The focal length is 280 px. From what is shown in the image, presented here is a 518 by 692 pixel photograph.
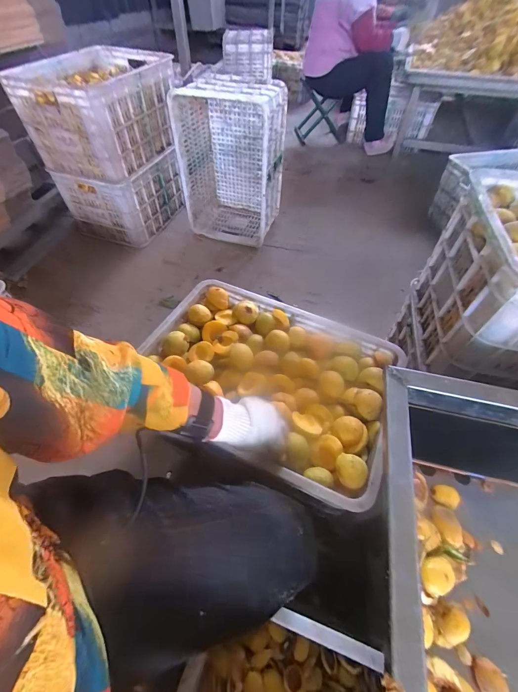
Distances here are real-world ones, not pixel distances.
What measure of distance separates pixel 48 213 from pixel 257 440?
1.592 metres

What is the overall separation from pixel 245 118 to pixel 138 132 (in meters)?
0.452

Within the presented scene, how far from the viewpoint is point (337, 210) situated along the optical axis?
1.519m

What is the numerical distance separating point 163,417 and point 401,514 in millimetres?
279

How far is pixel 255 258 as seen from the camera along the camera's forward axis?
1.222m

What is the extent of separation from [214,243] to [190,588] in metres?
1.296

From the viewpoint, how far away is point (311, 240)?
4.316 feet

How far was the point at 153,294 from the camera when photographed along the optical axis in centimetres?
107.2

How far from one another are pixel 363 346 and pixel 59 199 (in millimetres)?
1541

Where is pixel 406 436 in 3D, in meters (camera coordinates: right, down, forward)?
(0.165, 0.102, 0.319)

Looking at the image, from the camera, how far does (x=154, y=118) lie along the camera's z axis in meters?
1.177

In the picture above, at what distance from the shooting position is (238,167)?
4.475 ft

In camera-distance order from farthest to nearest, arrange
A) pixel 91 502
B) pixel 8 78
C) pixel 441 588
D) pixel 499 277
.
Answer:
pixel 8 78 → pixel 499 277 → pixel 91 502 → pixel 441 588

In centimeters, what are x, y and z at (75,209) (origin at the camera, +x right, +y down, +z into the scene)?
(-79.6, -59.4, 123.5)

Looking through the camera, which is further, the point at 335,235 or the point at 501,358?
the point at 335,235

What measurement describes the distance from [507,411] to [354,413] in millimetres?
237

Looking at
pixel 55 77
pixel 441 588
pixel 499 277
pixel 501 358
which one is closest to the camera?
pixel 441 588

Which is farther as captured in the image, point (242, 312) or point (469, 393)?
point (242, 312)

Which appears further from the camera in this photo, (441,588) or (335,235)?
(335,235)

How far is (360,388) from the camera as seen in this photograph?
0.565 meters

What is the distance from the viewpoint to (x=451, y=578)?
0.873 feet

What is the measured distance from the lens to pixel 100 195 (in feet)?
3.730

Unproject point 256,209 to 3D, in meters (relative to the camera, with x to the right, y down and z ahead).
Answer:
(-0.014, -0.693, 1.440)
